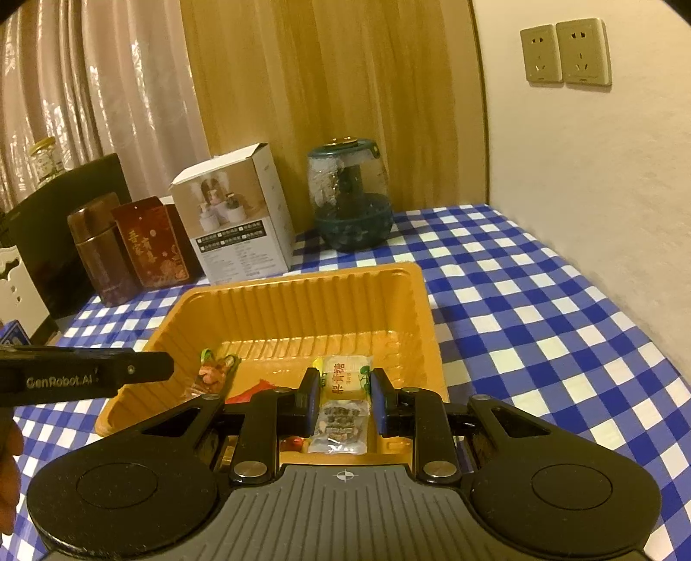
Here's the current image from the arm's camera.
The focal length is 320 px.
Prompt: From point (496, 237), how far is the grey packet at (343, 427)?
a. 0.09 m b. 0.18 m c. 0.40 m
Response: c

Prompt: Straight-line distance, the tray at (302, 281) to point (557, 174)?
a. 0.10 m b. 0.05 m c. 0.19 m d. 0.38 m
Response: d

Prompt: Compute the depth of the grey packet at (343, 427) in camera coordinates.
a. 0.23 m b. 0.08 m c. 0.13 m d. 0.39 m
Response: a

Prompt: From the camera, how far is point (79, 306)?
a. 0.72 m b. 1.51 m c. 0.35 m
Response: a

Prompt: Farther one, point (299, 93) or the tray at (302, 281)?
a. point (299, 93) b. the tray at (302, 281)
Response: a

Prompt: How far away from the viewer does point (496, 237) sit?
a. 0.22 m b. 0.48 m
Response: b

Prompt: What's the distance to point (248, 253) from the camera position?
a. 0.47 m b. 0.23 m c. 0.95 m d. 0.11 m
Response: a

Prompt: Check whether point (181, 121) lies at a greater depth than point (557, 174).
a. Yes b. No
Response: a

